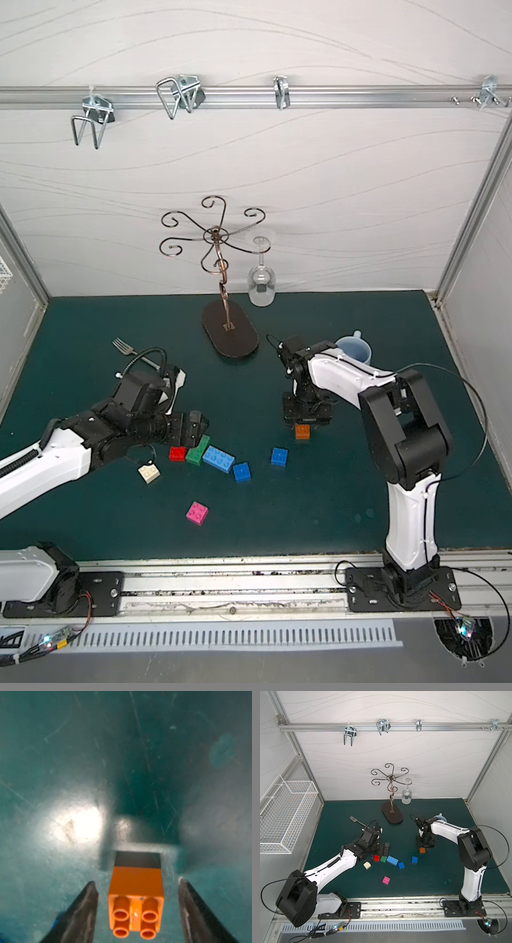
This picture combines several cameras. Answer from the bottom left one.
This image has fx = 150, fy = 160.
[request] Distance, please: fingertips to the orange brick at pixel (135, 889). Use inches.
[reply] 0.3
